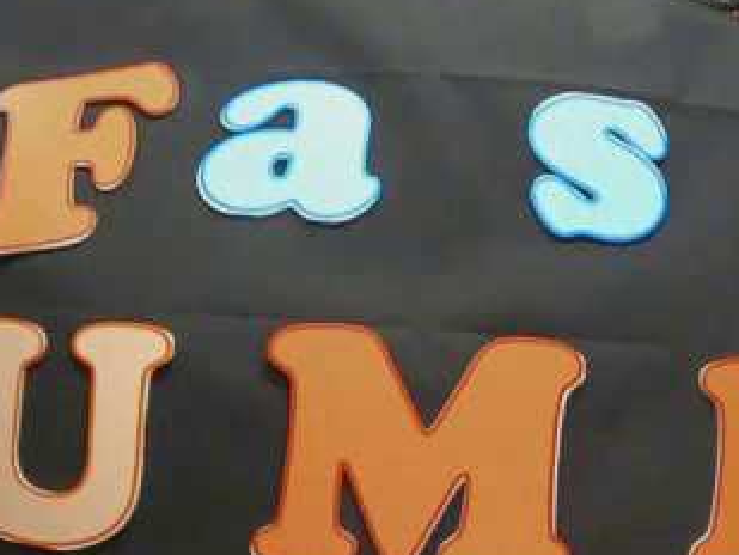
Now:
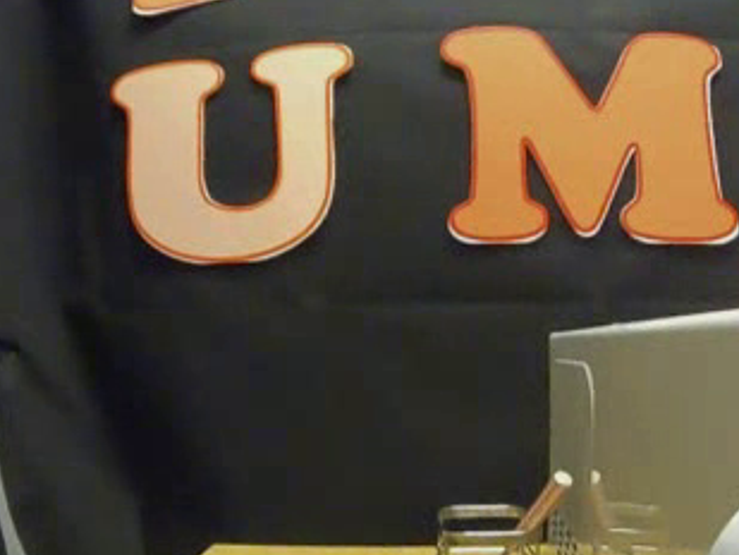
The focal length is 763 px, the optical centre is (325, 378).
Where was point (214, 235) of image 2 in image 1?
[23, 516]
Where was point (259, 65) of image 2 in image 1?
[81, 340]
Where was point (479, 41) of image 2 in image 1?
[311, 342]
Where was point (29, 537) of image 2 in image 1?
out of view
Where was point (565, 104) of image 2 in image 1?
[394, 423]
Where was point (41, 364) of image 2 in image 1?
out of view
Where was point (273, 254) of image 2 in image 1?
[78, 546]
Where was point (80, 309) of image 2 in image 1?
out of view
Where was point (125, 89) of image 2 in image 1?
out of view
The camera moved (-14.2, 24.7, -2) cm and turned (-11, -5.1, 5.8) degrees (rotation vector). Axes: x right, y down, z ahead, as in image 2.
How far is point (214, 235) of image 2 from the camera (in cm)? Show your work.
In image 1: (23, 516)
Lens distortion: too large to triangulate
Estimated depth ≈ 95.2 cm
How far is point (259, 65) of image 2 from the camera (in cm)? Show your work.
In image 1: (81, 340)
Lens distortion: too large to triangulate
Estimated depth ≈ 92.0 cm
